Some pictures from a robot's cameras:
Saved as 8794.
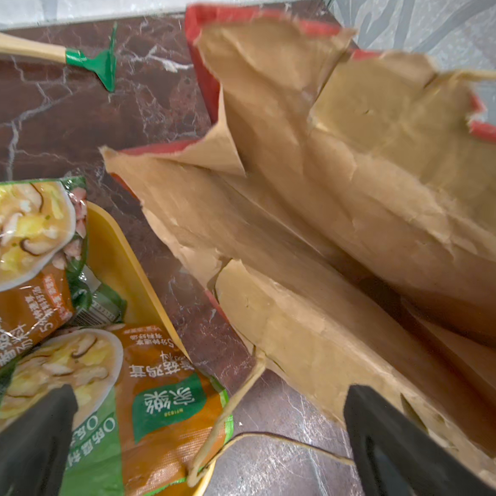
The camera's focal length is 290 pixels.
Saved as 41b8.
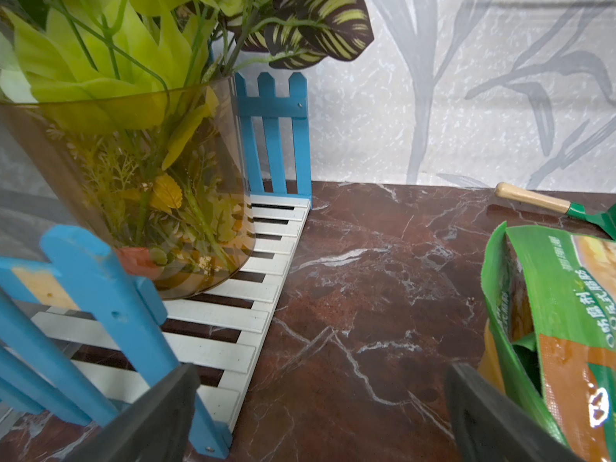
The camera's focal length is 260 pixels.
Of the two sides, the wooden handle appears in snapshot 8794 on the left.
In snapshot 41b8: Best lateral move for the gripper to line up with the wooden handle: right.
